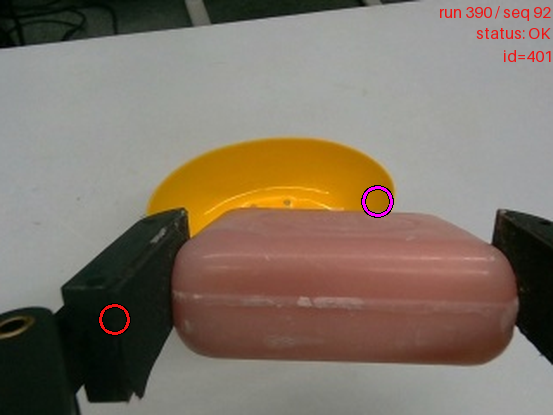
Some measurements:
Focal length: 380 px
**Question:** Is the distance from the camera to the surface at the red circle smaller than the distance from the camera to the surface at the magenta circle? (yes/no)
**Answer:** Yes.

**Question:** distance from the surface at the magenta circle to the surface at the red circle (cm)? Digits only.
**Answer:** 16.6

